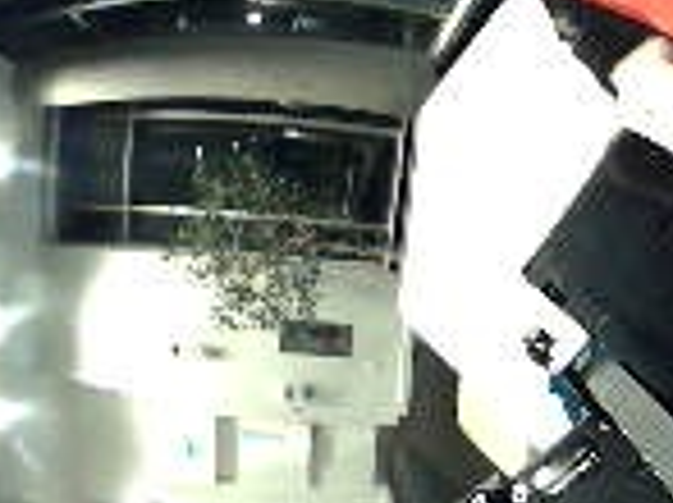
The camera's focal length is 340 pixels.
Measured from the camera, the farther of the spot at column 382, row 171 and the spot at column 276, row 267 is the spot at column 382, row 171.
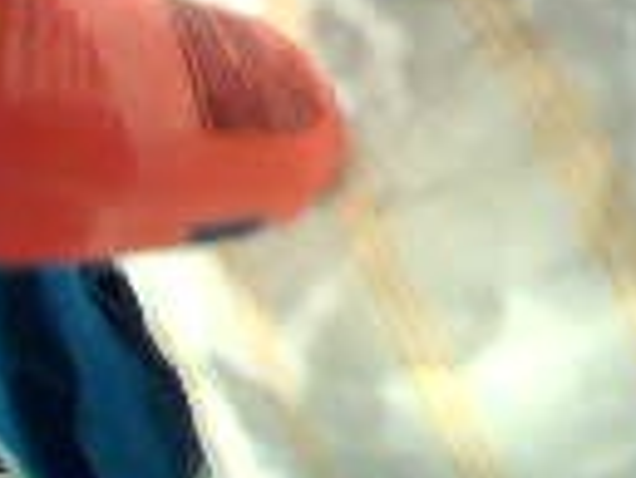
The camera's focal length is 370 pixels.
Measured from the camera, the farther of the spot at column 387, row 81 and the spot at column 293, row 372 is the spot at column 293, row 372.
